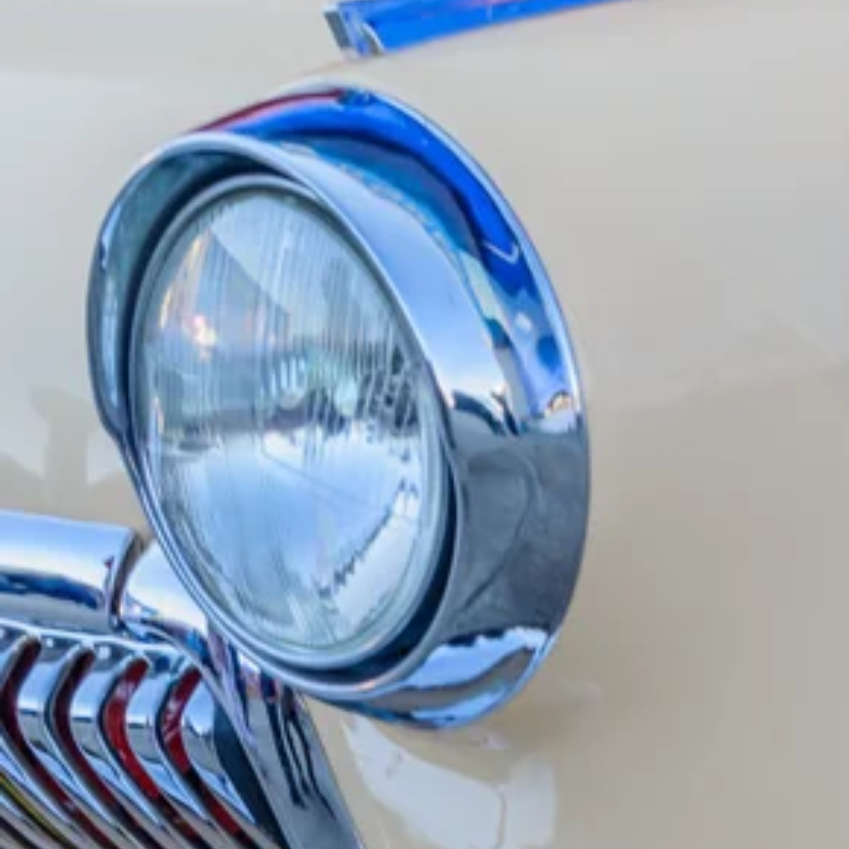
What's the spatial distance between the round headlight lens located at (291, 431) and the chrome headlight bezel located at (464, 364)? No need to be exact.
0.1 metres
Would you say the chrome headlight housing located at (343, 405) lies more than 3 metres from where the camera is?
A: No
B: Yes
A
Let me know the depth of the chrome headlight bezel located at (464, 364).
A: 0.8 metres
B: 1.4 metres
B
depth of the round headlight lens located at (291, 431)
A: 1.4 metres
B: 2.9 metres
A
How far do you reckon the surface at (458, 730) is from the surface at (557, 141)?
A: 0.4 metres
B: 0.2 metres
B
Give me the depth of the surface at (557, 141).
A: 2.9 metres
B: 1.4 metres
B
